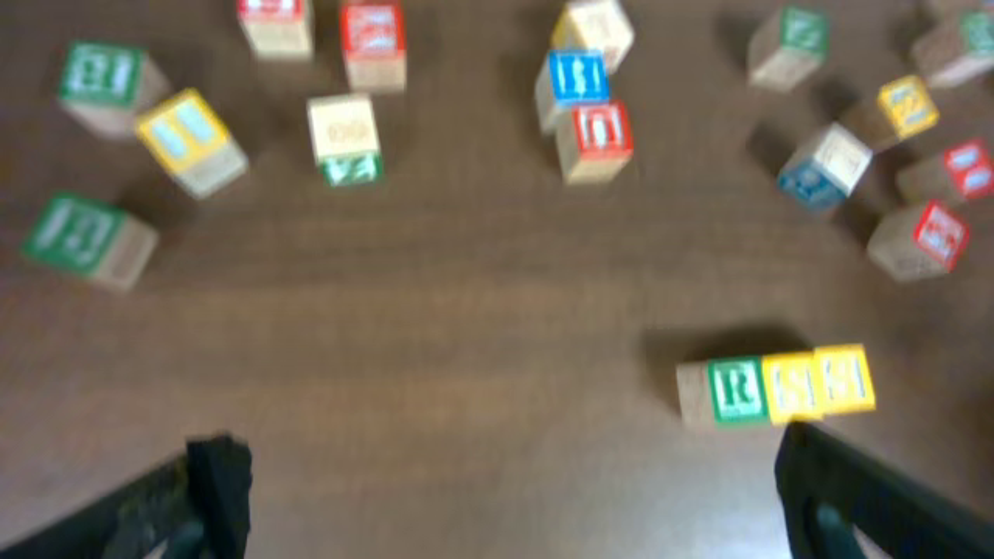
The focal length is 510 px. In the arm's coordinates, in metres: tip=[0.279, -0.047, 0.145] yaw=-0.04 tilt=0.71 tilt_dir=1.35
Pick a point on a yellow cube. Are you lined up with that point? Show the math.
Yellow cube: at (792, 382)
Where the gripper would land if lowered vertically: (445, 426)
Offset right in the picture: about 0.173 m
Offset up in the picture: about 0.022 m
Picture right, in the arm's axes = (cos(yaw), sin(yaw)) = (cos(-0.04), sin(-0.04)) = (0.999, -0.040)
Picture up, in the arm's axes = (-sin(yaw), cos(yaw)) = (0.040, 0.999)
Move = offset right * picture right + offset up * picture up = 0.173 * (0.999, -0.040) + 0.022 * (0.040, 0.999) = (0.174, 0.015) m
New position = tip + move = (0.279, -0.047) + (0.174, 0.015) = (0.453, -0.032) m
Length of the move = sqrt(0.174^2 + 0.015^2) = 0.175 m
Lined up (within 0.02 m)? 0.175 >= 0.02, so no
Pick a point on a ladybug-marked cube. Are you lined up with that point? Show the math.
Ladybug-marked cube: at (115, 84)
Where the gripper would land if lowered vertically: (445, 426)
Offset right in the picture: about -0.157 m
Offset up in the picture: about 0.152 m
Picture right, in the arm's axes = (cos(yaw), sin(yaw)) = (cos(-0.04), sin(-0.04)) = (0.999, -0.040)
Picture up, in the arm's axes = (-sin(yaw), cos(yaw)) = (0.040, 0.999)
Move = offset right * picture right + offset up * picture up = -0.157 * (0.999, -0.040) + 0.152 * (0.040, 0.999) = (-0.151, 0.158) m
New position = tip + move = (0.279, -0.047) + (-0.151, 0.158) = (0.128, 0.111) m
Length of the move = sqrt((-0.151)^2 + 0.158^2) = 0.219 m
Lined up (within 0.02 m)? 0.219 >= 0.02, so no
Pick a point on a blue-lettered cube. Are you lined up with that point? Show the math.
Blue-lettered cube: at (570, 86)
Where the gripper would land if lowered vertically: (445, 426)
Offset right in the picture: about 0.060 m
Offset up in the picture: about 0.175 m
Picture right, in the arm's axes = (cos(yaw), sin(yaw)) = (cos(-0.04), sin(-0.04)) = (0.999, -0.040)
Picture up, in the arm's axes = (-sin(yaw), cos(yaw)) = (0.040, 0.999)
Move = offset right * picture right + offset up * picture up = 0.060 * (0.999, -0.040) + 0.175 * (0.040, 0.999) = (0.067, 0.172) m
New position = tip + move = (0.279, -0.047) + (0.067, 0.172) = (0.346, 0.125) m
Length of the move = sqrt(0.067^2 + 0.172^2) = 0.185 m
Lined up (within 0.02 m)? 0.185 >= 0.02, so no
